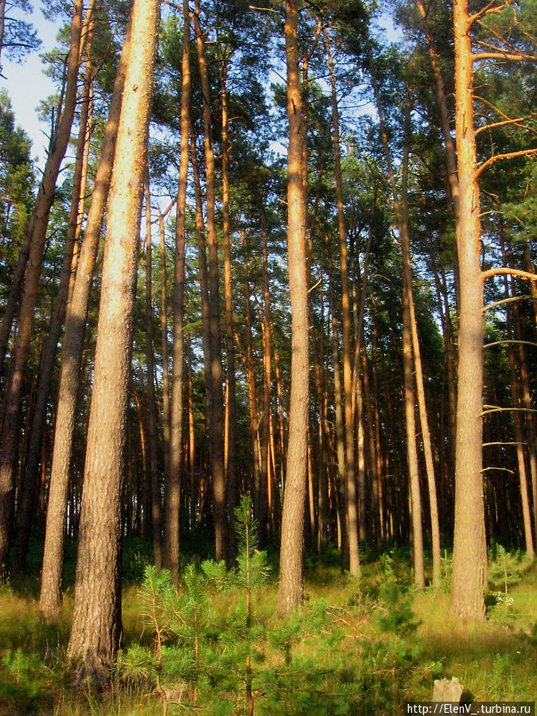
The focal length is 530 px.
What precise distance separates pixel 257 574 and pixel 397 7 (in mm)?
14890

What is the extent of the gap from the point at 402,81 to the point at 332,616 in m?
14.1

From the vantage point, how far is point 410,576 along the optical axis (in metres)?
13.4

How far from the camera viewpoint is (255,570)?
3434 mm

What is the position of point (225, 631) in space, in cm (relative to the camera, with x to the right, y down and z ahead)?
(-28, 177, 341)

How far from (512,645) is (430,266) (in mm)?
13999

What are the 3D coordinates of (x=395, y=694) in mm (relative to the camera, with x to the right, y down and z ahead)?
(1000, 2640, 4137)

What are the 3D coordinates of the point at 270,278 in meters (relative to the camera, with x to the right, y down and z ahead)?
(0.10, -3.23, 21.50)

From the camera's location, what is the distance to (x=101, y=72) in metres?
13.0

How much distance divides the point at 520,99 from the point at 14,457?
14.4m

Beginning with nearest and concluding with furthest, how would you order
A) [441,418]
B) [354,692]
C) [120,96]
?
[354,692]
[120,96]
[441,418]

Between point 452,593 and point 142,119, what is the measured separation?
817cm

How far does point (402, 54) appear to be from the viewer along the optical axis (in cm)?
1486

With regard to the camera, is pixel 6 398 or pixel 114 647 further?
pixel 6 398

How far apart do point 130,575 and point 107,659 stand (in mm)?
8084

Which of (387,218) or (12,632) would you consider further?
(387,218)

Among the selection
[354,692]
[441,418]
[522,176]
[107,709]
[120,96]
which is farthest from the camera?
[441,418]

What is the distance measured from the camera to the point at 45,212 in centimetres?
1091

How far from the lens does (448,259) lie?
42.4 ft

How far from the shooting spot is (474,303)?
29.3ft

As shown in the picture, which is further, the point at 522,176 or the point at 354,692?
the point at 522,176

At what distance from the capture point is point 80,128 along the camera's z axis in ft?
43.5

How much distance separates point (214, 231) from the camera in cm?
1316
